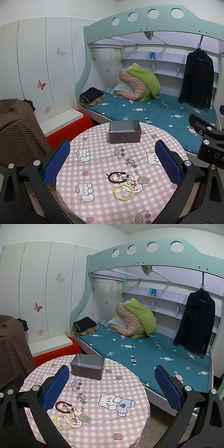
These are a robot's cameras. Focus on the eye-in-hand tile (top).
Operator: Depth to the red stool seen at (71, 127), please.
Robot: About 124 cm.
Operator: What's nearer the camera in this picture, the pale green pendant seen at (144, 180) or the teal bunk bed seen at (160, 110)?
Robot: The nearer one is the pale green pendant.
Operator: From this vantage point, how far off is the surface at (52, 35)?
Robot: The surface at (52, 35) sits about 95 cm away.
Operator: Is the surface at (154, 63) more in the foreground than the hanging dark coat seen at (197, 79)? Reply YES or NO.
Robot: NO
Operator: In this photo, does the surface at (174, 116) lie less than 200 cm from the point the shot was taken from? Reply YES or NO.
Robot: YES
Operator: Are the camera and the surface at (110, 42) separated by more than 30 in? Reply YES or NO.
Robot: YES
